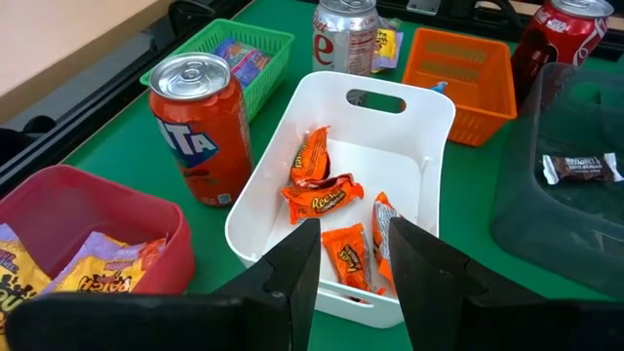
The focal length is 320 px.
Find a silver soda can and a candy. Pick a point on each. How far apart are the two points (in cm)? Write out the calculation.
Silver soda can: pixel (345, 18), depth ~ 28.6 cm
Candy: pixel (313, 203), depth ~ 26.4 cm
Gap across the image ~ 16.9 cm
Depth gap = 28.6 - 26.4 = 2.2 cm
Straight-line distance = sqrt(gap across the image**2 + depth gap**2) = sqrt(16.9**2 + 2.2**2) = 17.0 cm
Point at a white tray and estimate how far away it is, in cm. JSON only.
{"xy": [384, 144], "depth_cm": 33.3}
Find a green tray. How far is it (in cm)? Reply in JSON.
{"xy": [271, 42], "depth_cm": 39.5}
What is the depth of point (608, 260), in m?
0.221
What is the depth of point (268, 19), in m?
0.528
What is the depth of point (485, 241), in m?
0.279
